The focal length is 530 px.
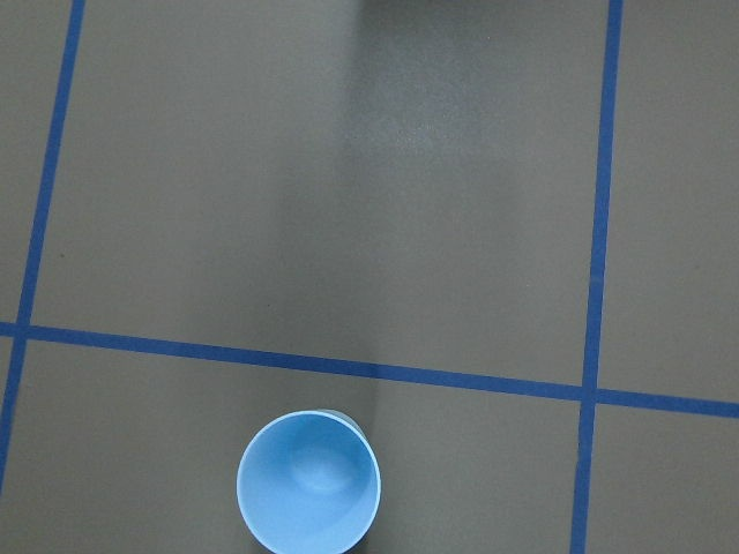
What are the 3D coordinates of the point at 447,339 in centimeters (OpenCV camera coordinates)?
(5.4, 4.5, 36.8)

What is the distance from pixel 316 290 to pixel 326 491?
0.136m

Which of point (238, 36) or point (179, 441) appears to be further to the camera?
point (238, 36)

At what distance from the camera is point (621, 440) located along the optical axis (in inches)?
14.12

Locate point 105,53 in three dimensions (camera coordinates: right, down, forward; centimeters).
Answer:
(-19.6, -16.4, 39.4)

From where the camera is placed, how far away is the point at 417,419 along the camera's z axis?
0.364 metres

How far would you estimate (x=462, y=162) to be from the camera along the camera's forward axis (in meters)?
0.379

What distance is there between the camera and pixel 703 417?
358 millimetres

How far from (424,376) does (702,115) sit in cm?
27.0

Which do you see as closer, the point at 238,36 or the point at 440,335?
the point at 440,335

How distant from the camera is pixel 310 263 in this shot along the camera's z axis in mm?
375

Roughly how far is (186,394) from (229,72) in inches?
9.20

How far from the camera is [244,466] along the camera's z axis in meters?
0.289

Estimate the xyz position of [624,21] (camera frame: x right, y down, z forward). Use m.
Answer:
(0.184, -0.184, 0.384)

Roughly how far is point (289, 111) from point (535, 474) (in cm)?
30.6

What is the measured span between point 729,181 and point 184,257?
38.7 cm

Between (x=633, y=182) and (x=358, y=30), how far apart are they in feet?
0.739

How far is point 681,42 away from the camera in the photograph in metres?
0.381

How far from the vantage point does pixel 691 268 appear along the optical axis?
367mm

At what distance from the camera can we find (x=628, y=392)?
0.361m
